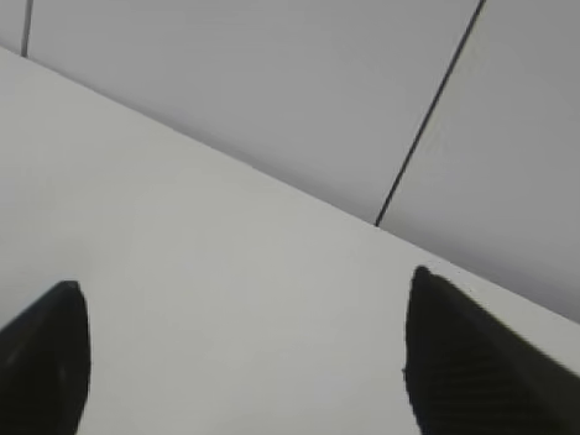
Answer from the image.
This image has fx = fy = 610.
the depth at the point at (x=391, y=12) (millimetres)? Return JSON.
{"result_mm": 474}
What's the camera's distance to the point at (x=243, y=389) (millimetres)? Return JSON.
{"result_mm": 351}
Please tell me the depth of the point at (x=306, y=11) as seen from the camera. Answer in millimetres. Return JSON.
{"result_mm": 496}
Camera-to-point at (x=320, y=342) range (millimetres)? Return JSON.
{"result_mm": 402}
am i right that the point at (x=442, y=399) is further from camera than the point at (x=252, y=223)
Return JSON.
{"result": false}
